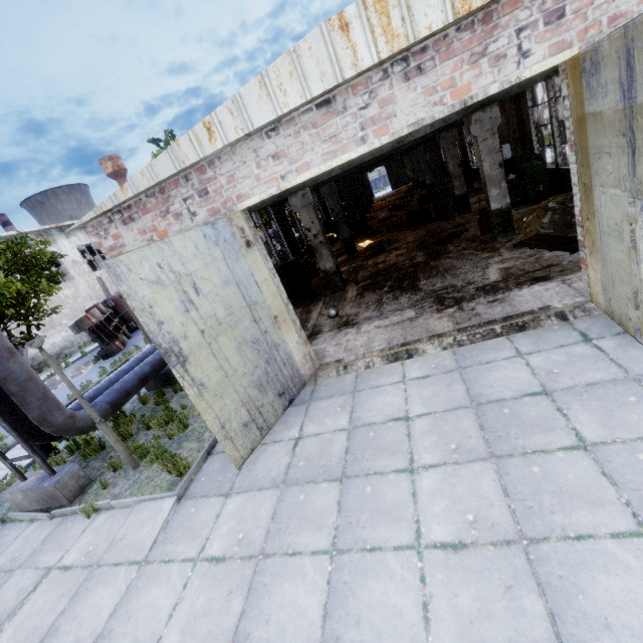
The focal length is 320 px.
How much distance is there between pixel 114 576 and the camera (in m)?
4.67

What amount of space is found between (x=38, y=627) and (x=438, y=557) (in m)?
5.47

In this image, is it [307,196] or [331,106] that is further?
[307,196]

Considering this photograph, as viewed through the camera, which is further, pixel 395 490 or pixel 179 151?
pixel 179 151

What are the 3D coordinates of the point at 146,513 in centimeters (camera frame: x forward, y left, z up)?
(548, 299, -328)

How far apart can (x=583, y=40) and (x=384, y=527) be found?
6942mm

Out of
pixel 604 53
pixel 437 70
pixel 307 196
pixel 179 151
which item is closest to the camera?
pixel 604 53

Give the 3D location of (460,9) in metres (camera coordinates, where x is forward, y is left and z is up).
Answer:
(4.33, -1.87, 4.20)

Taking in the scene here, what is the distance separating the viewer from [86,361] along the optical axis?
21266 millimetres

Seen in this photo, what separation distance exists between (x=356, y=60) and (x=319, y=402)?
19.1 ft

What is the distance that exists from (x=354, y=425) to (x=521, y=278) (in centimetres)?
552

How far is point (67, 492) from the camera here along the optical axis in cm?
676

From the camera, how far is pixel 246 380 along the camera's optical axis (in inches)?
230

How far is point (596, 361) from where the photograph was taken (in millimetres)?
4734

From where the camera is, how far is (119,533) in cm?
533

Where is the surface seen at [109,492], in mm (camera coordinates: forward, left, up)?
(6613, 4371, -3524)

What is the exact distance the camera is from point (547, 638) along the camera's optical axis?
8.21ft

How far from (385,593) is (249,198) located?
617cm

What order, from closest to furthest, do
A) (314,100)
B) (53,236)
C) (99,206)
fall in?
1. (314,100)
2. (99,206)
3. (53,236)

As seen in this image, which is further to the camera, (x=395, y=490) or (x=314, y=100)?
(x=314, y=100)

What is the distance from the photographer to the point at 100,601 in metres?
4.38

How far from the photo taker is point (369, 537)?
3.74 m

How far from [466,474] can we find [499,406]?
1.27 metres
